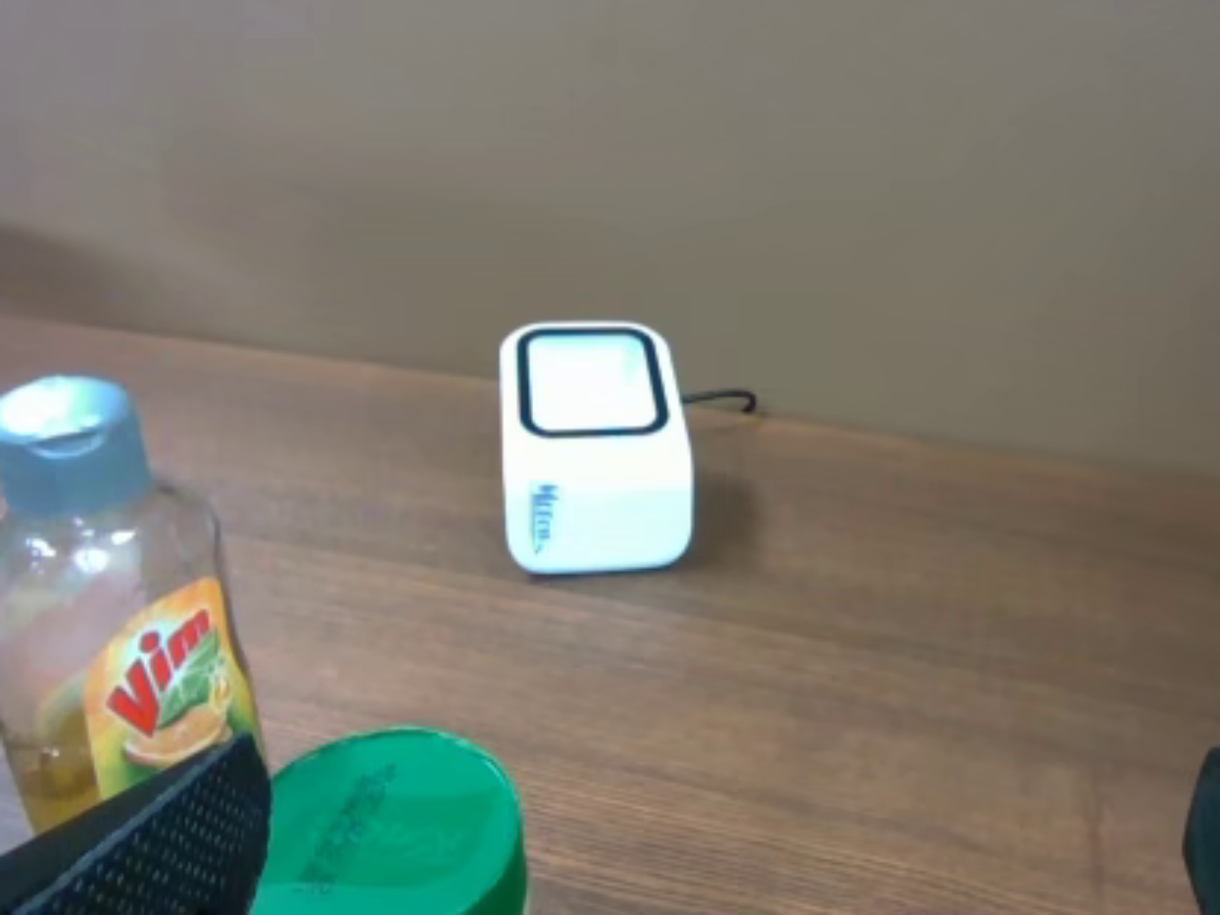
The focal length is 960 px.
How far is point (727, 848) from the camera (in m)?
0.32
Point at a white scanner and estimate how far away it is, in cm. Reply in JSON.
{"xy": [598, 448], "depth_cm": 44.7}
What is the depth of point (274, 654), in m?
0.39
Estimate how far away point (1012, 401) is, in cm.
60.8
